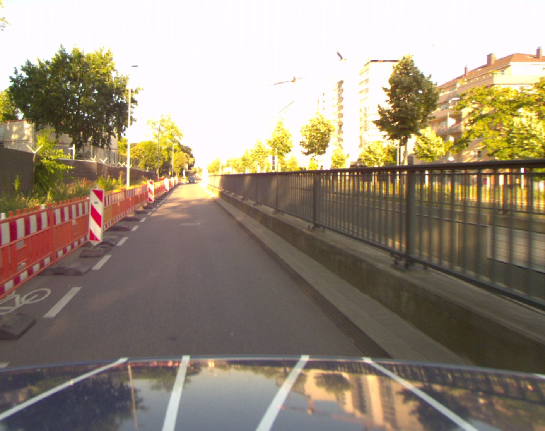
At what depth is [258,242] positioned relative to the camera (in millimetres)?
7836

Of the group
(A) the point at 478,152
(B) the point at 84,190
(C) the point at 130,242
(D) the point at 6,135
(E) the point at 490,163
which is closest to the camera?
(C) the point at 130,242

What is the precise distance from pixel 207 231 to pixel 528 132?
86.5 feet

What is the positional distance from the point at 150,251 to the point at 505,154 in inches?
1973

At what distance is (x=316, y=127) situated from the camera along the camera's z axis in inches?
967

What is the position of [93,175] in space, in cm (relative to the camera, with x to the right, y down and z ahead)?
(-1227, -263, 2175)

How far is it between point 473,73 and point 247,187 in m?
63.3

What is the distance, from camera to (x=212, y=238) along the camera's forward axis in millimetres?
9010

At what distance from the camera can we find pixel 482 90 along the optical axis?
48466 millimetres

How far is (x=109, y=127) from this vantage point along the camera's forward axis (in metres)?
39.7

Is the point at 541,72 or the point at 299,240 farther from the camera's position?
the point at 541,72

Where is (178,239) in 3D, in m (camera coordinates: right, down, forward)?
(-2.45, 0.64, 8.73)

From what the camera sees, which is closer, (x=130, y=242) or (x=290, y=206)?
(x=290, y=206)

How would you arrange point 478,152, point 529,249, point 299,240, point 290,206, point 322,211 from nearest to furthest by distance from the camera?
point 322,211
point 299,240
point 290,206
point 529,249
point 478,152

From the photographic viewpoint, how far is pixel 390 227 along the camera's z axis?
13.4 feet

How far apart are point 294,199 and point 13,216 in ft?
25.6

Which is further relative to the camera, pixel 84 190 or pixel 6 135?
pixel 6 135

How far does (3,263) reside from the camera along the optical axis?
364 cm

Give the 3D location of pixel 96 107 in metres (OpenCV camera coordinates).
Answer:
(-19.05, -11.52, 34.02)

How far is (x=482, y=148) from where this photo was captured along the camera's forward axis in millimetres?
49288

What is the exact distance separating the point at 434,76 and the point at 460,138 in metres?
42.8

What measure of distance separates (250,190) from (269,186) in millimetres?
2814

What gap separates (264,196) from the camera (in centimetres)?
996
